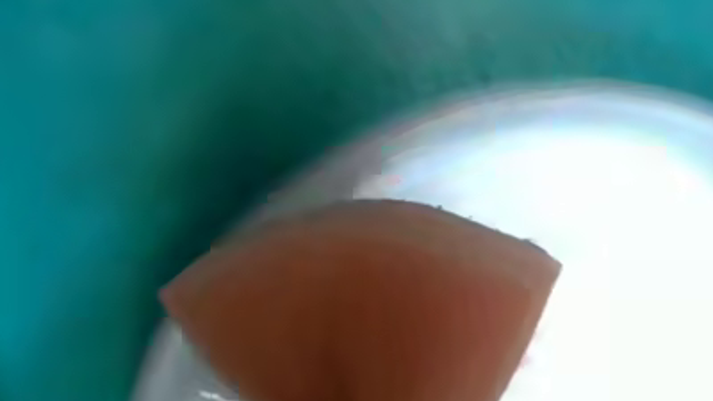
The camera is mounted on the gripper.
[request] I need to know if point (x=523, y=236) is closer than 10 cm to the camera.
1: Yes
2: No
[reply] 2
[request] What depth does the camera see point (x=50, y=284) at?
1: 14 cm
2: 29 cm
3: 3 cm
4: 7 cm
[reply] 1
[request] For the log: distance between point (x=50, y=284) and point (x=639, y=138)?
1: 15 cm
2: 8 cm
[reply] 1
